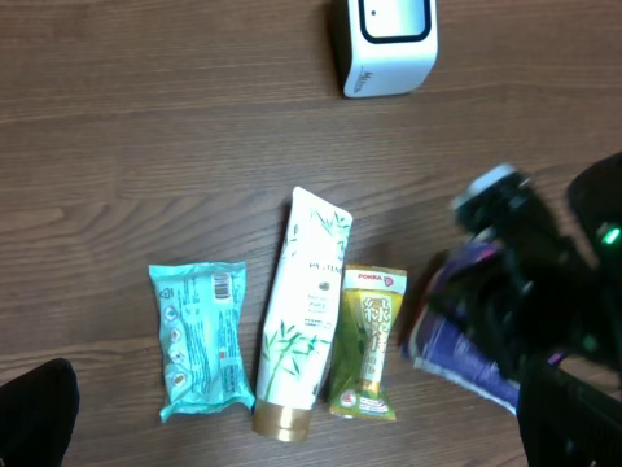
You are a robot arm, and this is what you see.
(1) which is nearer, the surface at (555, 226) or the surface at (106, 71)
Tell me briefly.
Solution: Pretty sure it's the surface at (555, 226).
(2) Of the surface at (235, 99) and the surface at (224, 336), which one is farther from the camera? Tell me briefly.
Solution: The surface at (235, 99) is more distant.
(3) What's the range from the camera to the surface at (412, 136)? A rough figure will do. Tell me briefly.
Solution: Its depth is about 461 mm.
(4) How far away does the surface at (126, 301) sit from the point where this was shot? A rough figure will do. Tell me briefly.
Solution: Depth: 368 mm.
(5) how about the surface at (507, 40), is it farther than 1000 mm from the camera
True or false?
Solution: False
